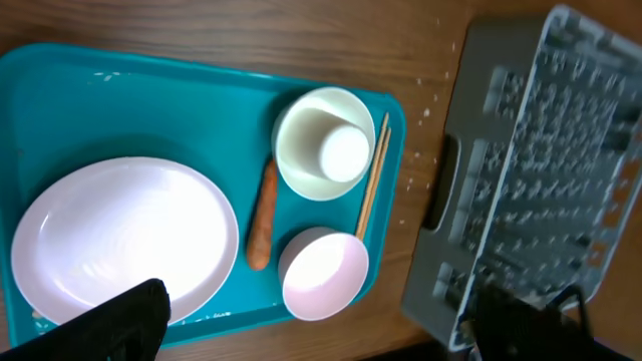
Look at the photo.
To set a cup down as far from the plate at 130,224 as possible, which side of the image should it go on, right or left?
Right.

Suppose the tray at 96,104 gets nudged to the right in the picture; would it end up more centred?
Yes.

